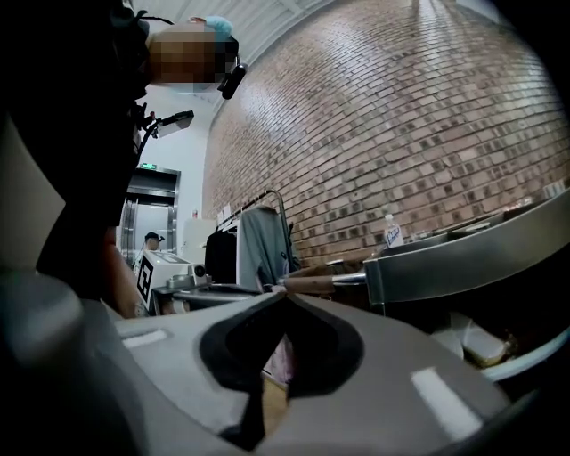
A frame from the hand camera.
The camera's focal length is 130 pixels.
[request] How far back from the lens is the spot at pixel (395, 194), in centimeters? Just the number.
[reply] 52.2
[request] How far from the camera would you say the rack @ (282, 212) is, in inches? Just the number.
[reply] 27.7
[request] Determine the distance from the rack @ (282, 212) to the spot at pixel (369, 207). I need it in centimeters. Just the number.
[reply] 44.3
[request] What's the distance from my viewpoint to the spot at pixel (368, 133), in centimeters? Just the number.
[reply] 59.1
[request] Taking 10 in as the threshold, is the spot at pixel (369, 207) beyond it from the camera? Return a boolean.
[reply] True
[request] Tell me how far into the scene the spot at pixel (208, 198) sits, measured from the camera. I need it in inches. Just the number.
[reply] 91.2
